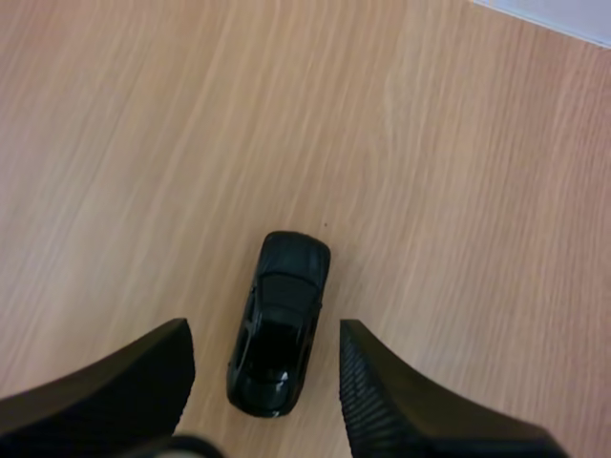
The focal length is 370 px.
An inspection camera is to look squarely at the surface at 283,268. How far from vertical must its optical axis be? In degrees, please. 9
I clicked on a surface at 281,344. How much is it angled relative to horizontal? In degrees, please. 22
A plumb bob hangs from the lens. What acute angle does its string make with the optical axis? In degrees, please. 9
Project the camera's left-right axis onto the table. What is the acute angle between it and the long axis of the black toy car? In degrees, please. 76
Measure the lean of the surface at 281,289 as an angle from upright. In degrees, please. 64
